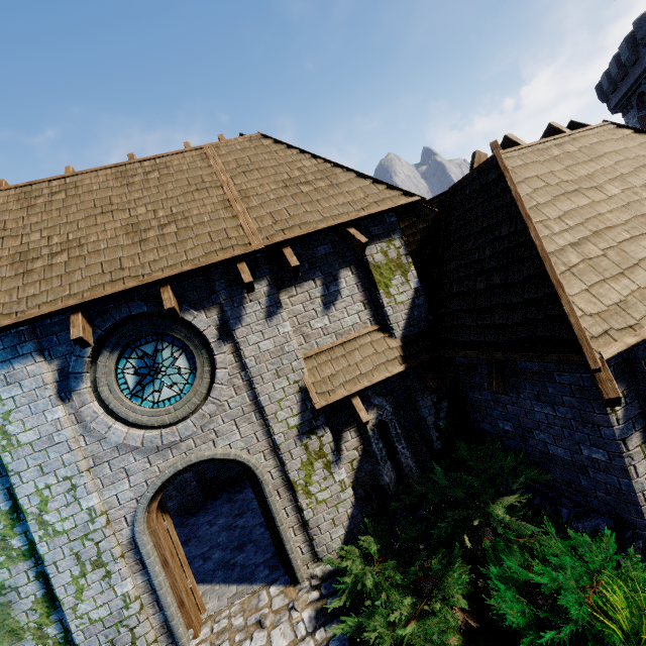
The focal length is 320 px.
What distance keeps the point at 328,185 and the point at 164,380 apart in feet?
16.5

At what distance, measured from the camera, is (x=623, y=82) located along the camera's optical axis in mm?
26609

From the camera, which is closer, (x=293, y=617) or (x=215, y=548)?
(x=293, y=617)

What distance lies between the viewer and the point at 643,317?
3875 millimetres

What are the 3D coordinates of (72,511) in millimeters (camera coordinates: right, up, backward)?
(-3922, -2944, -5051)

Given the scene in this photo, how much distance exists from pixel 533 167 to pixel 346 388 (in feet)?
17.0

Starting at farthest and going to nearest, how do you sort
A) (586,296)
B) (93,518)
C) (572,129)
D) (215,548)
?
(215,548) > (572,129) > (93,518) > (586,296)

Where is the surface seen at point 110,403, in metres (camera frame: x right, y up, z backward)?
(-3.58, -1.35, -5.44)

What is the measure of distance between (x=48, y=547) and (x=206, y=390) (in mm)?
3183

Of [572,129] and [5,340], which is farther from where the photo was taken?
[572,129]

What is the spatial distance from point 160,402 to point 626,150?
9.80 metres

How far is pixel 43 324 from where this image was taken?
17.1ft

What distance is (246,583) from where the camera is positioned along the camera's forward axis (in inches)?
248

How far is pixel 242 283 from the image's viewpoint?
5.90 m

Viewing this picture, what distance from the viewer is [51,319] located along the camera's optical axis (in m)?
5.25

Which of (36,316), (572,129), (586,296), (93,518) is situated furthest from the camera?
(572,129)

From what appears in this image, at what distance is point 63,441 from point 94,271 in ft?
9.03

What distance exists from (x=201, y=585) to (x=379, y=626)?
434 cm

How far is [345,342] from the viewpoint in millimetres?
6520

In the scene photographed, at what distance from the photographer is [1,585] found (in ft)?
16.2

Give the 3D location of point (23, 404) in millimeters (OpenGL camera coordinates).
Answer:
(-4622, -1255, -4988)

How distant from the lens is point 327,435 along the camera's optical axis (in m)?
6.10

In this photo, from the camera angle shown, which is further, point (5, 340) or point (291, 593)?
point (291, 593)
